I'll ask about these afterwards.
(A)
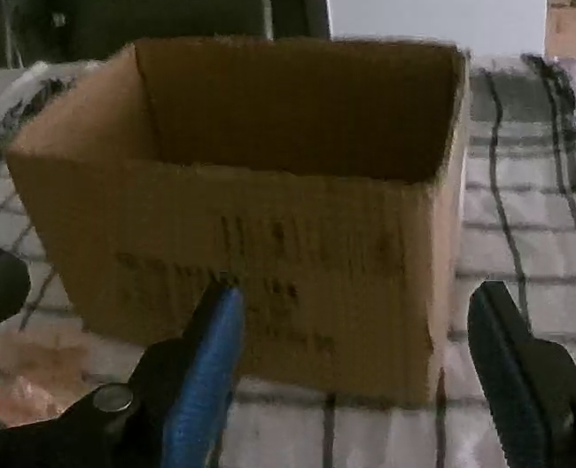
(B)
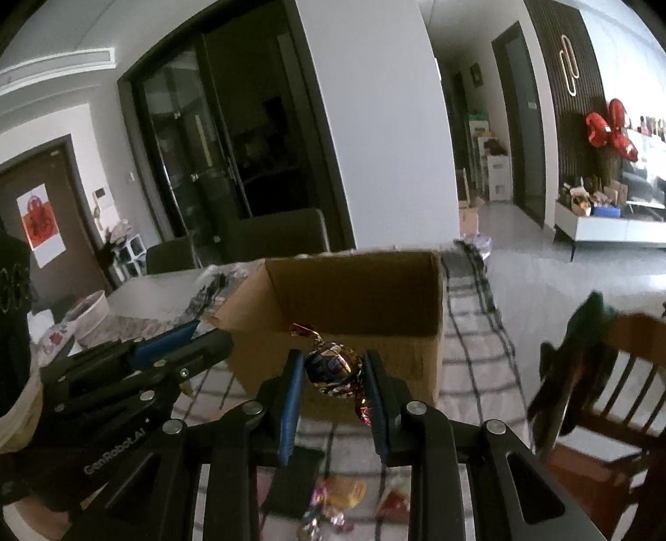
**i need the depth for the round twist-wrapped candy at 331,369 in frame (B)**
Somewhere near 10.7 centimetres.

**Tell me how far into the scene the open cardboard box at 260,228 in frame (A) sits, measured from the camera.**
Approximately 22.4 centimetres.

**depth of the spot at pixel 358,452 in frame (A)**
The camera is 27.1 centimetres from the spot at pixel 358,452 in frame (A).

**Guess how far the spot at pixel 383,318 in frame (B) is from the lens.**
Its depth is about 35.3 centimetres.

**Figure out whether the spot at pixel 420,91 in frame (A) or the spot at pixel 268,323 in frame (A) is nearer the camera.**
Going with the spot at pixel 268,323 in frame (A).

